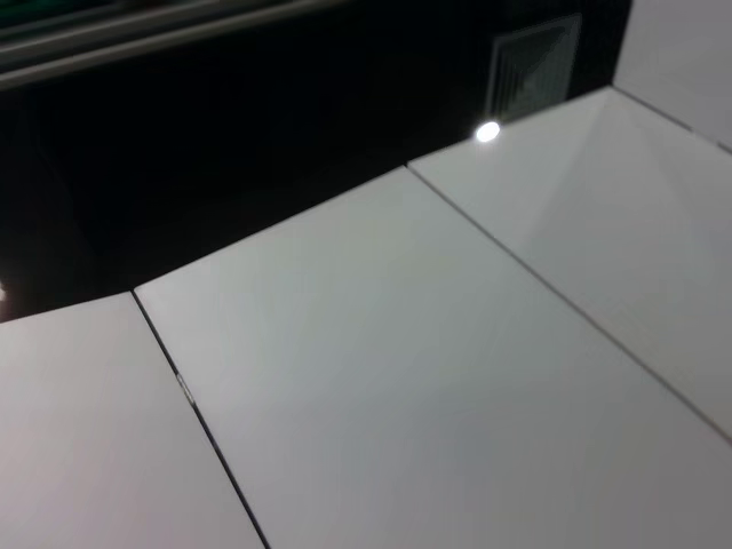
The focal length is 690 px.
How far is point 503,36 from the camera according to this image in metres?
2.340

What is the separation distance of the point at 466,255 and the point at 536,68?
1962 millimetres

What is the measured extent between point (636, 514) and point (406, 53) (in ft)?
5.903

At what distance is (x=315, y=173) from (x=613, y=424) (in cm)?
170.3

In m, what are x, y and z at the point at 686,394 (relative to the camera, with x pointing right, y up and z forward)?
(0.305, -0.108, 0.653)

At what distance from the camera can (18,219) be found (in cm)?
177.2

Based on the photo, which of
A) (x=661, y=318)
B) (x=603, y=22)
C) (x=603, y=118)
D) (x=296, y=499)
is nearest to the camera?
(x=296, y=499)

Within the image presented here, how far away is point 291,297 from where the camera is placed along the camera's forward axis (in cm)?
76.3

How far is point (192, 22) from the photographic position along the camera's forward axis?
1.577 metres

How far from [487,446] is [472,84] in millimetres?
1974

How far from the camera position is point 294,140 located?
2100 millimetres

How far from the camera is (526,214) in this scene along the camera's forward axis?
844 mm

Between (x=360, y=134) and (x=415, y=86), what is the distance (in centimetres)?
23.6

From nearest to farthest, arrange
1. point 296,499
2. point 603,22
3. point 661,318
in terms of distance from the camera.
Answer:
1. point 296,499
2. point 661,318
3. point 603,22

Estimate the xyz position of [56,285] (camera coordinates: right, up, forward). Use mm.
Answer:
(-835, -20, 1946)

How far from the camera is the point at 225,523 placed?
1.933 feet

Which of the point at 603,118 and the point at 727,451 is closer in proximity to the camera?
the point at 727,451

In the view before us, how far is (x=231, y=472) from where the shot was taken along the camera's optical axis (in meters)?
0.625

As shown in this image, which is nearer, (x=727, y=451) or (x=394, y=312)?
(x=727, y=451)

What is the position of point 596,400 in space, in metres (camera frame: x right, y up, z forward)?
(0.221, -0.114, 0.651)

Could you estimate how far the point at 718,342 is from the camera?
2.286 feet

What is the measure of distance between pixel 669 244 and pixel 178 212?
151.1 cm

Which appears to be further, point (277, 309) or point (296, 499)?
point (277, 309)
